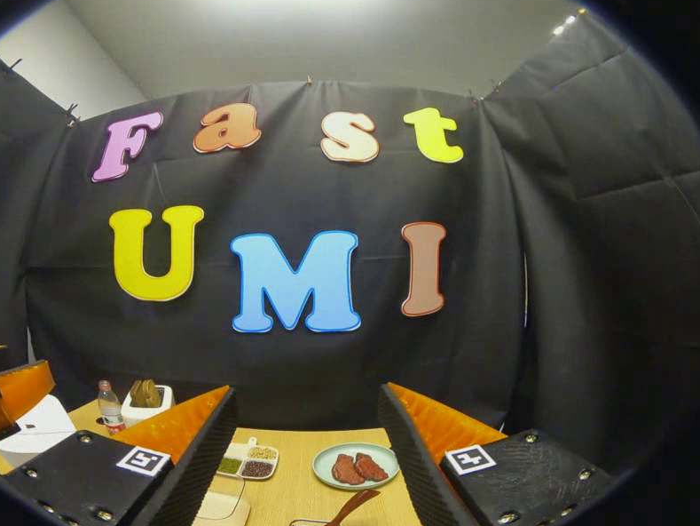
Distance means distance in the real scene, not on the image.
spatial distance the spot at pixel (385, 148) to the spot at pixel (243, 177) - 46.1cm
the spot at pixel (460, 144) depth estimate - 90.5cm
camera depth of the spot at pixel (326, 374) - 70.6cm
